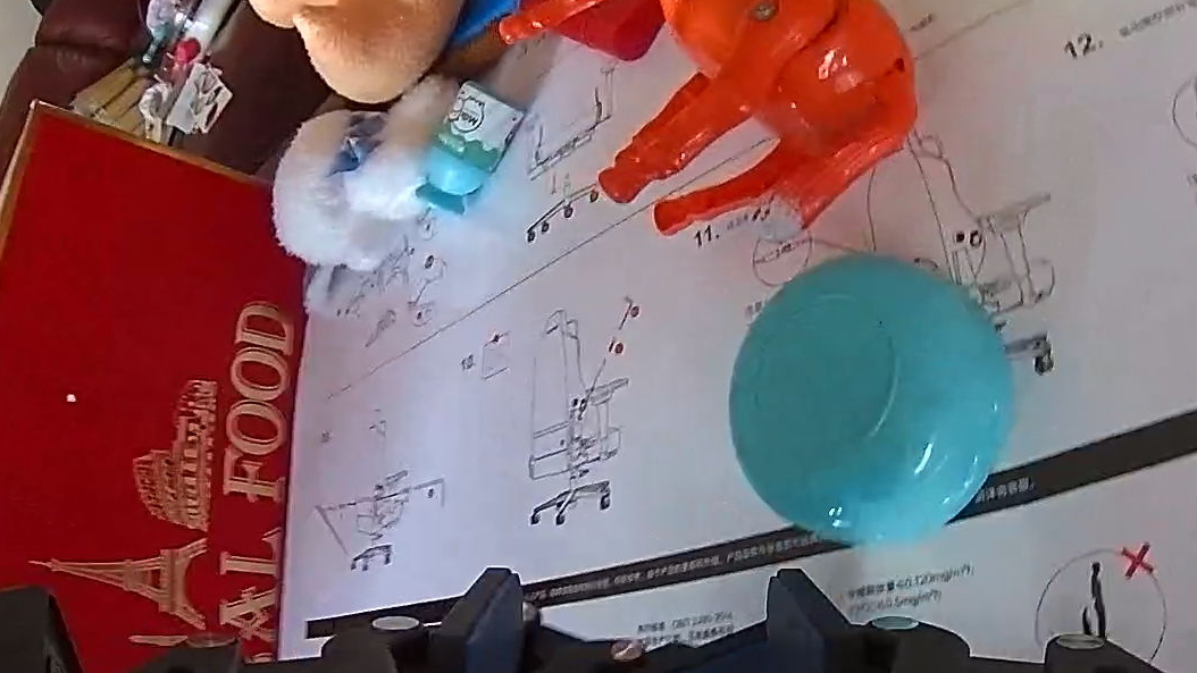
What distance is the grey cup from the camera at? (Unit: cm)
can't see any grey cup
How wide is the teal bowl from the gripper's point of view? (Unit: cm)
6.7 cm
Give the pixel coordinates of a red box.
(114, 377)
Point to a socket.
not in this picture
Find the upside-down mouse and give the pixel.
not in this picture
